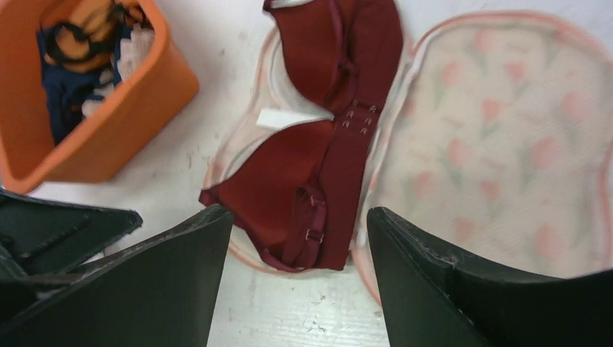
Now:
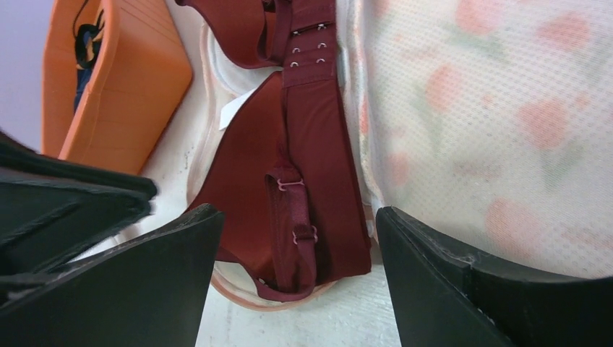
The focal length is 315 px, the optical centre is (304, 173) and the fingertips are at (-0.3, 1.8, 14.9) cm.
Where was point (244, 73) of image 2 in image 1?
[293, 93]
